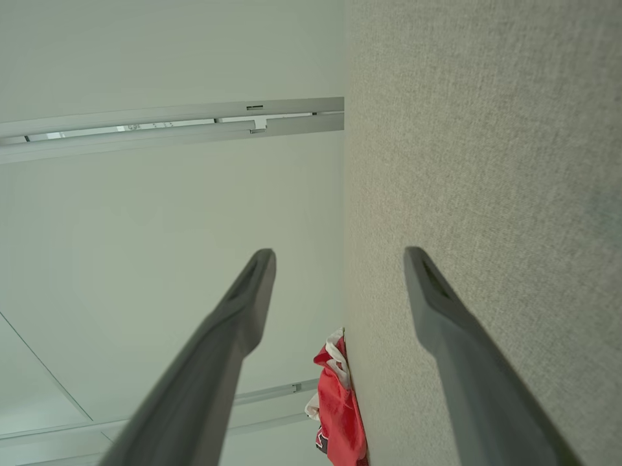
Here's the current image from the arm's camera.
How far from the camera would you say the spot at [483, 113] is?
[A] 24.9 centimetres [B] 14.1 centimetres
B
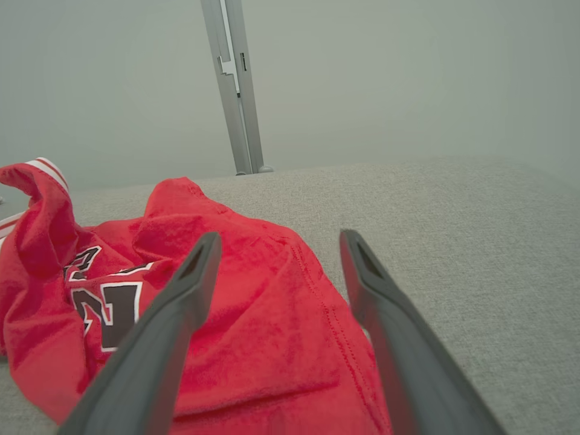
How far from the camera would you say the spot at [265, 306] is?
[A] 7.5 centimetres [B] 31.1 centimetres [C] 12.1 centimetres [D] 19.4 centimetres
D
